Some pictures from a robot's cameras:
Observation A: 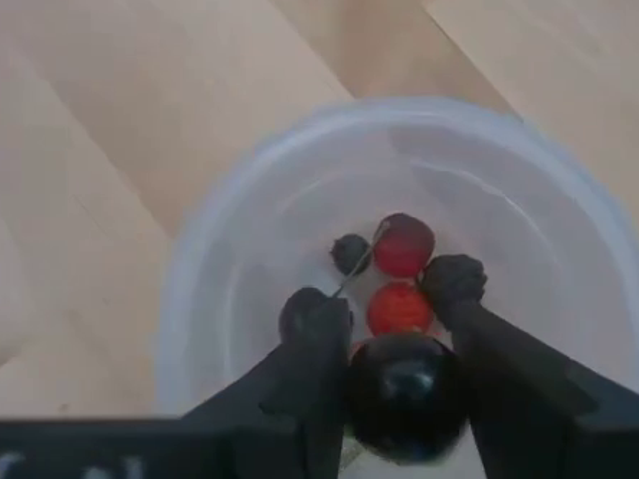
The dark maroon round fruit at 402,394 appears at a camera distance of eight centimetres.
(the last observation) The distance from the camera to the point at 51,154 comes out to twenty centimetres.
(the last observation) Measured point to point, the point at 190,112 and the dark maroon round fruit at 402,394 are sixteen centimetres apart.
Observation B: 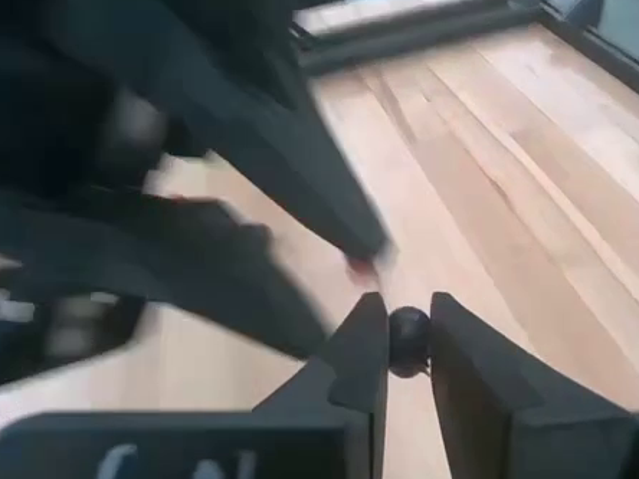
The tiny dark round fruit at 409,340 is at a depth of ten centimetres.
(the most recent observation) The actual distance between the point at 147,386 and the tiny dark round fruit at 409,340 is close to twenty-seven centimetres.
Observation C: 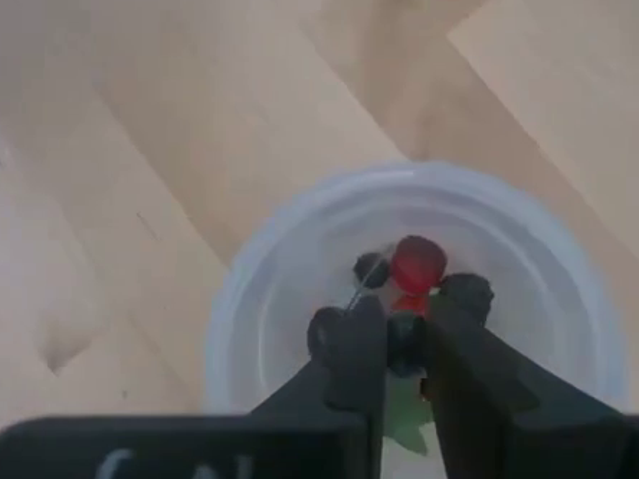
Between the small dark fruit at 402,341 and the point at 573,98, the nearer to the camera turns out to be the small dark fruit at 402,341.
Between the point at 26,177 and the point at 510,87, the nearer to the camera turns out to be the point at 510,87.
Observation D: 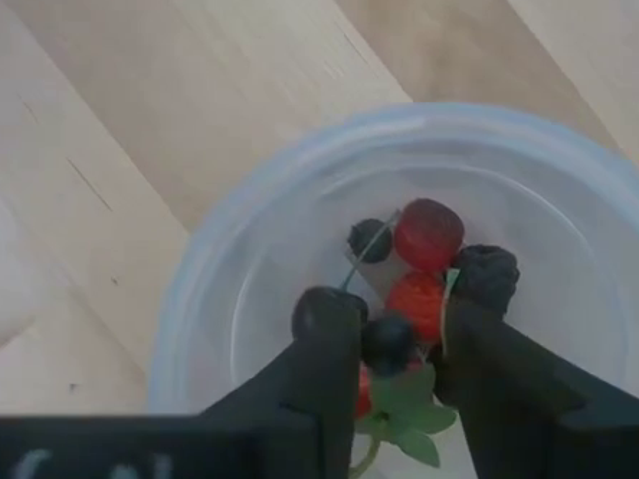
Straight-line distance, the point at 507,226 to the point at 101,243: fifteen centimetres.
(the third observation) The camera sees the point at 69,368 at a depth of twenty-three centimetres.
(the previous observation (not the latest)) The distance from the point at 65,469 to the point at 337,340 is five centimetres.
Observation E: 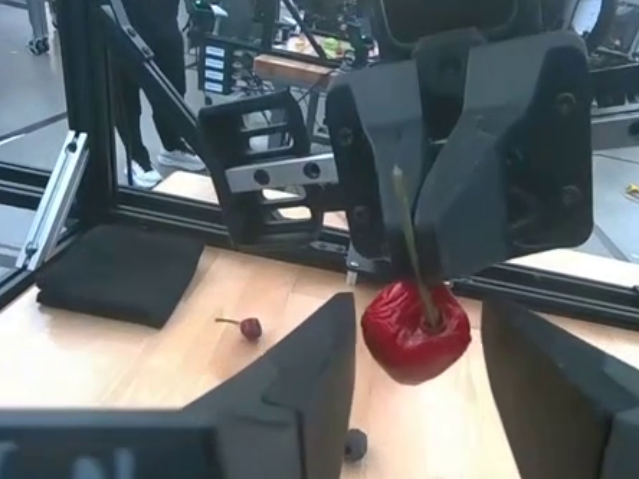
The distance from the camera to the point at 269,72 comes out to one hundred sixty-nine centimetres.
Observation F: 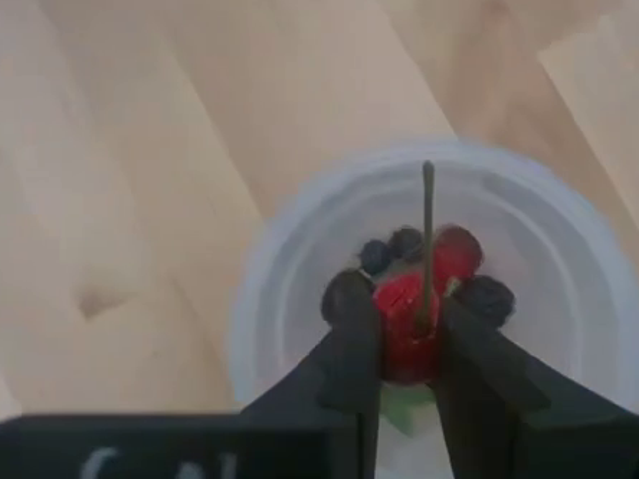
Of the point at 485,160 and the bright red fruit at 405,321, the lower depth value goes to the bright red fruit at 405,321.
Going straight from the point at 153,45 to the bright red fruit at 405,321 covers nineteen centimetres.
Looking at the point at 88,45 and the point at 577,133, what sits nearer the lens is the point at 577,133.
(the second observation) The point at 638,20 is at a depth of two hundred eleven centimetres.
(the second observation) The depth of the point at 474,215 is thirty-seven centimetres.
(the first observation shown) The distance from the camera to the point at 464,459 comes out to seventeen centimetres.
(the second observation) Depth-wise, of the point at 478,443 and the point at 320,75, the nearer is the point at 478,443.
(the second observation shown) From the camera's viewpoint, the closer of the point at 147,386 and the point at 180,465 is the point at 180,465.
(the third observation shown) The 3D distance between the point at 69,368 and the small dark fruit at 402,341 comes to nineteen centimetres.
